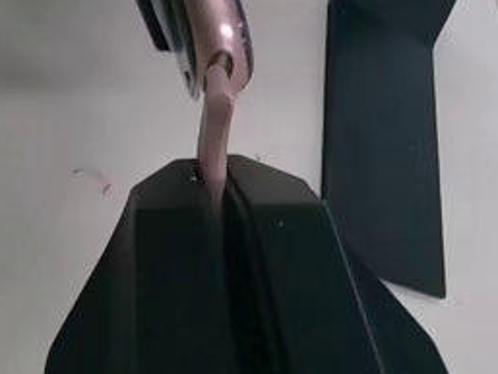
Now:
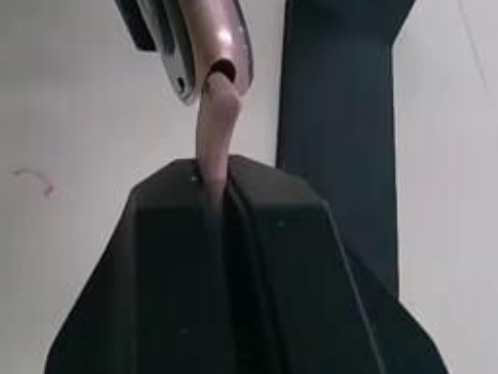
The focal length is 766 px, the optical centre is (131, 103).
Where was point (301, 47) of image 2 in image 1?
[343, 50]
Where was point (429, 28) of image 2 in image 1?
[468, 30]
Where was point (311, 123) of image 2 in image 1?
[355, 124]
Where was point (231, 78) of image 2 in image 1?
moved
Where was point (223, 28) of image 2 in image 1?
moved
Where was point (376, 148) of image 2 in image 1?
[420, 149]
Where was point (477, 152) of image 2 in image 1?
out of view
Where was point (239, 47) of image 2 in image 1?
moved
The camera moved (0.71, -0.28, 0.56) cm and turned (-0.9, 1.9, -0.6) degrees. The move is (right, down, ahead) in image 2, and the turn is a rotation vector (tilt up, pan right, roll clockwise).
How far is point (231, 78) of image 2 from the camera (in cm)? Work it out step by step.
In image 1: it moved, so can't triangulate
Depth by eye ≈ 9.0 cm
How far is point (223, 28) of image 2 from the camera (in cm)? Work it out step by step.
In image 1: it moved, so can't triangulate
Depth by eye ≈ 9.2 cm
